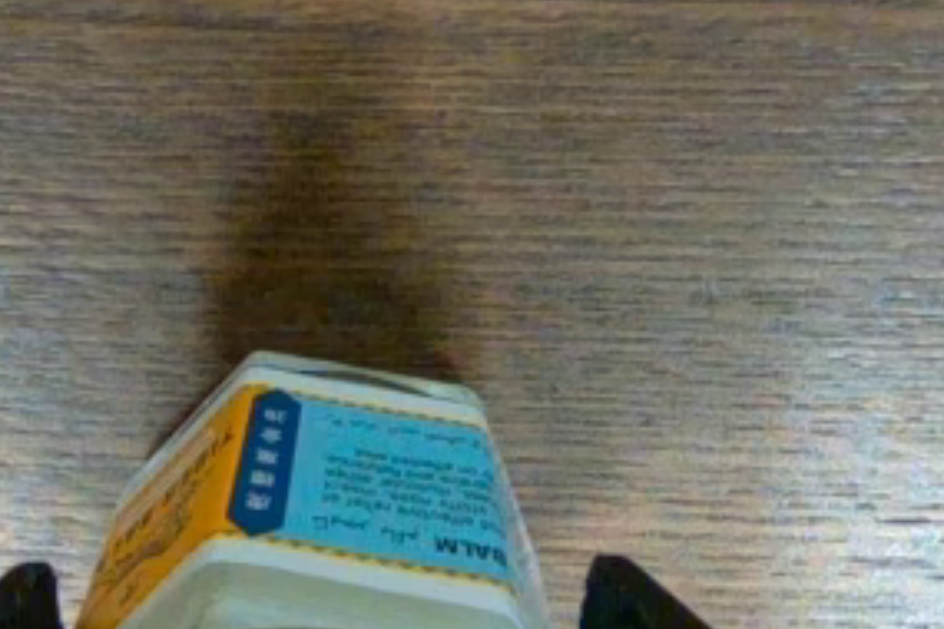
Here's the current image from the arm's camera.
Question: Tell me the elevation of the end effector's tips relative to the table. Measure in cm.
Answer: 2.1cm.

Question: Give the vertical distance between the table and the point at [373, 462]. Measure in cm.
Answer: 2.2cm.

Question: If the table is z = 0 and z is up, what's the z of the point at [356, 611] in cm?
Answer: 3.9cm.

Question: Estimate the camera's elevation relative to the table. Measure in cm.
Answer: 9.6cm.

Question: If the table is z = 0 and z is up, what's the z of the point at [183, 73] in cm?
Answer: 0.0cm.

